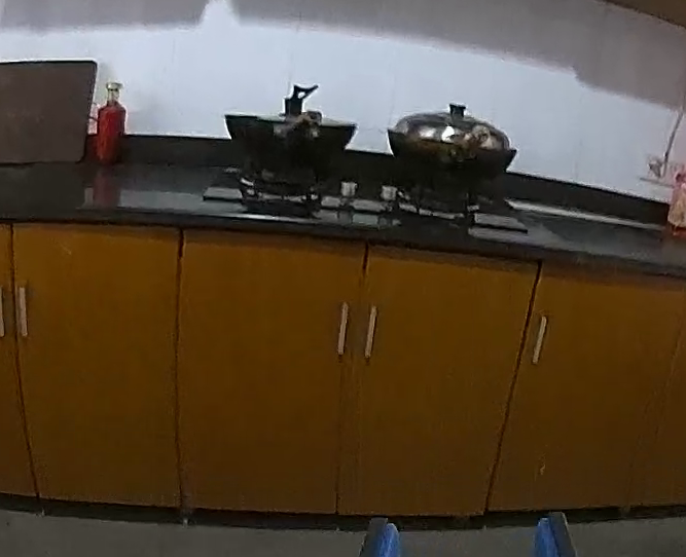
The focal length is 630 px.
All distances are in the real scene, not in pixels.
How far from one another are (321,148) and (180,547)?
96.9 centimetres

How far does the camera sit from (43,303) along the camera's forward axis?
49.47 inches

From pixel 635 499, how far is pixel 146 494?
4.237 feet

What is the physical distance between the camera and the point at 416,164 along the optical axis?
1516mm

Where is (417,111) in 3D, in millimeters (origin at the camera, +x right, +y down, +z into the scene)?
(197, -481, 1773)

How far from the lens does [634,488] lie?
1528 millimetres

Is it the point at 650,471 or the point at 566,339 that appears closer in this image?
the point at 566,339

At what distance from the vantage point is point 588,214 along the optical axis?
185.1cm

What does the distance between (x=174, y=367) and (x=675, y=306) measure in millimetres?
1165

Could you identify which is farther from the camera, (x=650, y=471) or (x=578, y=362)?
(x=650, y=471)

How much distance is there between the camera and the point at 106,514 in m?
1.443

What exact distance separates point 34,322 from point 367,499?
2.888 ft

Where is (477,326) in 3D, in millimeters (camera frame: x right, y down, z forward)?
(291, 102, 1355)

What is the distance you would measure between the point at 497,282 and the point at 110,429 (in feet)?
3.019

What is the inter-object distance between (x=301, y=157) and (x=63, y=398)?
2.481ft

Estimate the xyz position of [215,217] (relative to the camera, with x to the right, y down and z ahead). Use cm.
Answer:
(-25.4, -12.4, 124.3)

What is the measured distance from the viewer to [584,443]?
57.77 inches

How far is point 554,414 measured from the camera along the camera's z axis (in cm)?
143.6

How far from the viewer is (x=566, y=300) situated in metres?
1.354

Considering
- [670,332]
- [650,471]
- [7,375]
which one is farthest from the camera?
[650,471]

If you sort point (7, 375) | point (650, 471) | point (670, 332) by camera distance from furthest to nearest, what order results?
point (650, 471)
point (670, 332)
point (7, 375)

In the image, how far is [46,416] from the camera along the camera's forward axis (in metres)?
1.325
